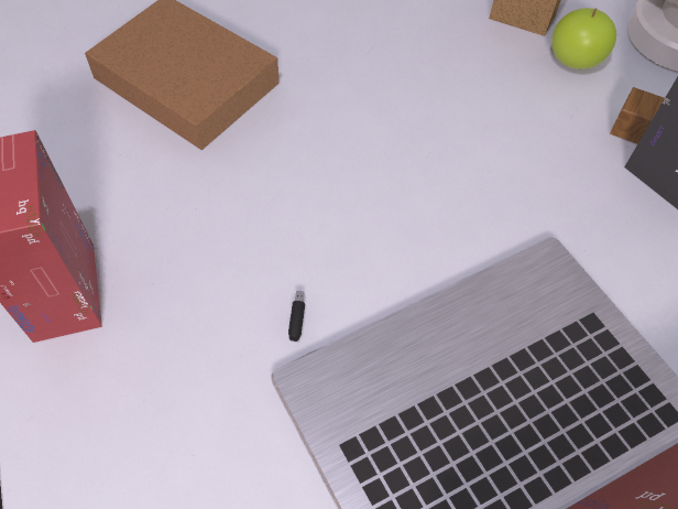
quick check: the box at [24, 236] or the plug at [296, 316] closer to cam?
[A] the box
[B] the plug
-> [A] the box
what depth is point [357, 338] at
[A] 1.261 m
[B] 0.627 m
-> [B] 0.627 m
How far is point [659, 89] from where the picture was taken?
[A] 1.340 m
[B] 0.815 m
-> [B] 0.815 m
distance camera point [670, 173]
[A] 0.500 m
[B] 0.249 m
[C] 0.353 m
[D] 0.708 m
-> [D] 0.708 m
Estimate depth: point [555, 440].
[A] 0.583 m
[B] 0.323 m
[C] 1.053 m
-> [A] 0.583 m
